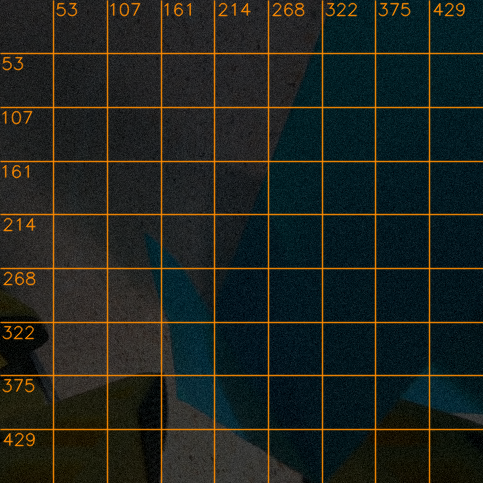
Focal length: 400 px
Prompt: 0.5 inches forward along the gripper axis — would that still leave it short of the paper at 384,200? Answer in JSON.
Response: {"answer": true}

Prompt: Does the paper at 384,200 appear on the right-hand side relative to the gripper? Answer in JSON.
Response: {"answer": true}

